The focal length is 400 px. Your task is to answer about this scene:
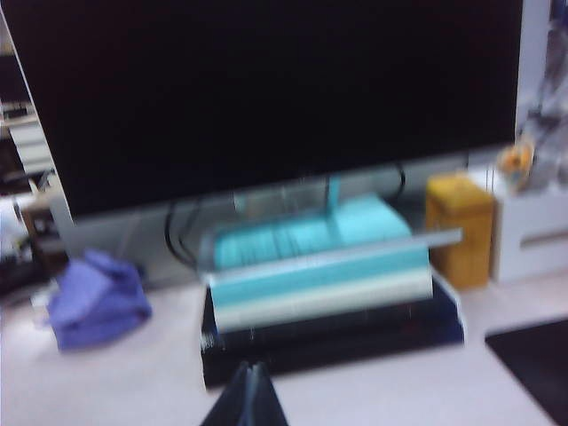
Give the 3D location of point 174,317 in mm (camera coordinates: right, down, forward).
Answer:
(-164, 151, 578)

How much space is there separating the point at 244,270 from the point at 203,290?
0.661ft

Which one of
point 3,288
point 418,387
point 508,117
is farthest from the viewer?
point 3,288

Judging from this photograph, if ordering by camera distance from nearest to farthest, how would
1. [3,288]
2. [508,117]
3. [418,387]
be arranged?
[418,387]
[508,117]
[3,288]

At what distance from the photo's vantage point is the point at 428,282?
1.521 feet

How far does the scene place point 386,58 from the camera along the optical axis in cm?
44.6

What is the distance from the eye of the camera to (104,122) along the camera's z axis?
0.422 m

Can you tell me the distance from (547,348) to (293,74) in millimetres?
401

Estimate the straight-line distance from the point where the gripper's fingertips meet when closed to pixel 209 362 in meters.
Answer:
0.371

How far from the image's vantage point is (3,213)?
756mm

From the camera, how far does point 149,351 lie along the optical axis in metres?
0.518

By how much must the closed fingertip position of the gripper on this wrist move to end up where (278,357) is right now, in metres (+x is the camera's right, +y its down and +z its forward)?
(-0.003, 0.121, 0.345)

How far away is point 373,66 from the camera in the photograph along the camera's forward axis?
1.464 ft

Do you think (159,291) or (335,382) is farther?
(159,291)

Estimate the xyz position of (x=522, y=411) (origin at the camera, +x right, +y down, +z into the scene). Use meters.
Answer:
(0.214, 0.184, 0.371)

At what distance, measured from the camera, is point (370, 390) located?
0.416m

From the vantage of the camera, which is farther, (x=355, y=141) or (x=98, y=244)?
(x=98, y=244)

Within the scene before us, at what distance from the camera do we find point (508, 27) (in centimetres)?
45.4

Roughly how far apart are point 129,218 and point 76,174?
21.8cm

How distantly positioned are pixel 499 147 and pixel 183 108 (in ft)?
1.255

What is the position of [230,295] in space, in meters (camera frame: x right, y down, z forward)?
(-0.066, 0.094, 0.451)

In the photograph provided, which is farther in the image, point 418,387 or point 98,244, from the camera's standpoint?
point 98,244

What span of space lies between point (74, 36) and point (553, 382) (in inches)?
22.54

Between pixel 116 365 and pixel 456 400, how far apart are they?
0.390 meters

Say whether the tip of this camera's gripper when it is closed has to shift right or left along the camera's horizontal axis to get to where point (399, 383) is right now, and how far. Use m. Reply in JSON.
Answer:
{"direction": "right", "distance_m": 0.123}

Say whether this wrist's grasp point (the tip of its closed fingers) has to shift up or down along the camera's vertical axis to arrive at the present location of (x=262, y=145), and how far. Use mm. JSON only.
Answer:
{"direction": "up", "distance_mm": 111}

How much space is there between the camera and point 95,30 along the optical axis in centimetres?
39.2
